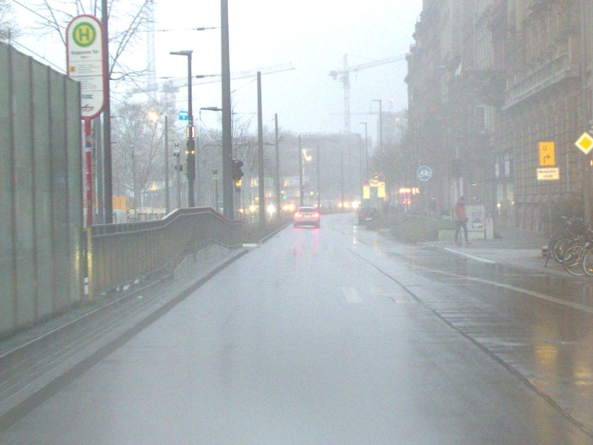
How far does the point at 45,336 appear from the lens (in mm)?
16493

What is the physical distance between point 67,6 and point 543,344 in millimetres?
22642

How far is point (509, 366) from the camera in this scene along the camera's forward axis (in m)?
44.1

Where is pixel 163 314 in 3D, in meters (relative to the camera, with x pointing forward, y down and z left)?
(22.08, 1.14, 1.66)

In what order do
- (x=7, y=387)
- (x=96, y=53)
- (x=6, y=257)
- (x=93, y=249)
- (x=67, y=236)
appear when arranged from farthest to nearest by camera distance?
(x=96, y=53) → (x=93, y=249) → (x=67, y=236) → (x=6, y=257) → (x=7, y=387)

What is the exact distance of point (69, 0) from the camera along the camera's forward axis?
86.6 ft

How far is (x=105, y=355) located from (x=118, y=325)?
3.41 m

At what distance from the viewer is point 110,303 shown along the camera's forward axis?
2119 cm

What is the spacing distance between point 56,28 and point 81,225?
7394 mm

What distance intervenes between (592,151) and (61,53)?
2270cm

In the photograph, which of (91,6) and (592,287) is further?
(592,287)

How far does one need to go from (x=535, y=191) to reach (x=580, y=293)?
131 inches

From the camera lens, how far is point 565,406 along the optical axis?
4569 centimetres

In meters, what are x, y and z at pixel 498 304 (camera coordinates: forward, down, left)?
(44.23, 2.05, -5.09)

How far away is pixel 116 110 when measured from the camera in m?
23.6

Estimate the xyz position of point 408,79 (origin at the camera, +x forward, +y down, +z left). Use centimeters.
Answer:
(4434, -359, -281)

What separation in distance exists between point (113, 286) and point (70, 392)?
8375 millimetres

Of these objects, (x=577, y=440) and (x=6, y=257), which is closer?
(x=6, y=257)

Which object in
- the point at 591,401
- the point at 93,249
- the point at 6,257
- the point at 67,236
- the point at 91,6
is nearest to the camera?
the point at 6,257

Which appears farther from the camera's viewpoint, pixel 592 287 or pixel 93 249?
pixel 592 287

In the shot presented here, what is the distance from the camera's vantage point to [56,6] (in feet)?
86.8

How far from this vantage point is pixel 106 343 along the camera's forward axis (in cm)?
1729

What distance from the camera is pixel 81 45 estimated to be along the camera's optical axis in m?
23.6
